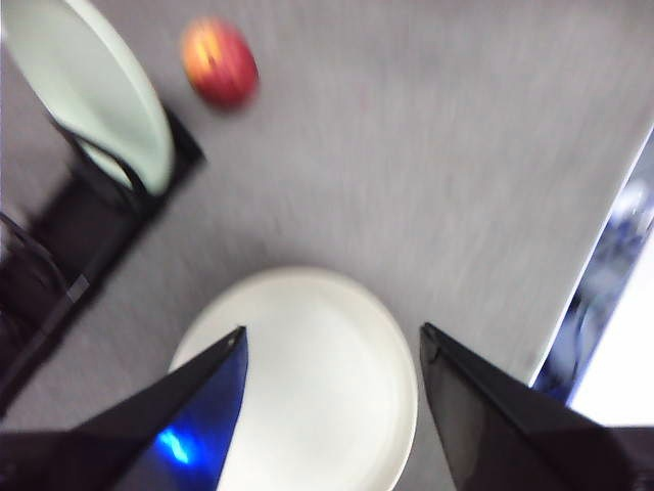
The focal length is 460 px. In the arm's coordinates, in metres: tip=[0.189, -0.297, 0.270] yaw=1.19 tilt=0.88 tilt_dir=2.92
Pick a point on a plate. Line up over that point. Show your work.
Plate: pixel (325, 423)
Going straight down, the gripper lands at: (399, 442)
Offset right in the picture: about -0.057 m
Offset up in the picture: about 0.016 m
Picture right, in the arm's axes = (cos(yaw), sin(yaw)) = (cos(1.19), sin(1.19)) = (0.372, 0.928)
Picture up, in the arm's axes = (-sin(yaw), cos(yaw)) = (-0.928, 0.372)
Move = offset right * picture right + offset up * picture up = -0.057 * (0.372, 0.928) + 0.016 * (-0.928, 0.372) = (-0.036, -0.047) m
New position = tip + move = (0.189, -0.297) + (-0.036, -0.047) = (0.153, -0.344) m
Distance to move = sqrt((-0.036)^2 + (-0.047)^2) = 0.059 m
Lined up to begin with (within 0.02 m)? 0.059 >= 0.02, so no
